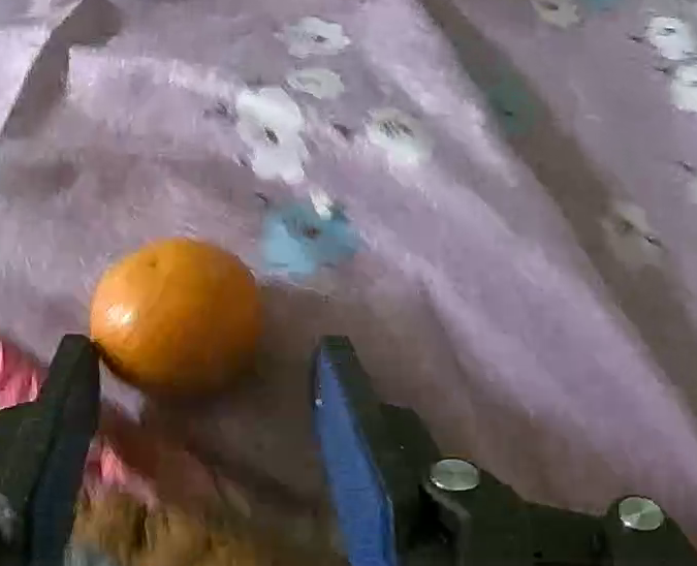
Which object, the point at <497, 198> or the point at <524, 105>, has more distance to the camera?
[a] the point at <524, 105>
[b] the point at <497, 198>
a
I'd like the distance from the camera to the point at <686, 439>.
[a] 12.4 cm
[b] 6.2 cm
a
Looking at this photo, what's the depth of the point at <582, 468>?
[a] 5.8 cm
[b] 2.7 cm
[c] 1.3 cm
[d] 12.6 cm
d
